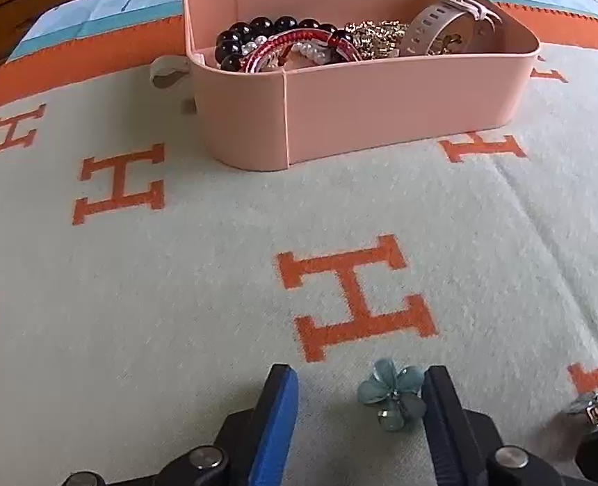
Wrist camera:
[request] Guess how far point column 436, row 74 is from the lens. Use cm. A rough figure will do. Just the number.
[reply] 17
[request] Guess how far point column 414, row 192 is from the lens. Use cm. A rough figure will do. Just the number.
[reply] 18
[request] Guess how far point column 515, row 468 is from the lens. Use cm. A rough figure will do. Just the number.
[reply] 6
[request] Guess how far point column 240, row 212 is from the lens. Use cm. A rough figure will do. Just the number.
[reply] 17
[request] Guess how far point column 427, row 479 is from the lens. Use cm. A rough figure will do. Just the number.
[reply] 11
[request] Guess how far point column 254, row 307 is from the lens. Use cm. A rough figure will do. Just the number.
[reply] 15
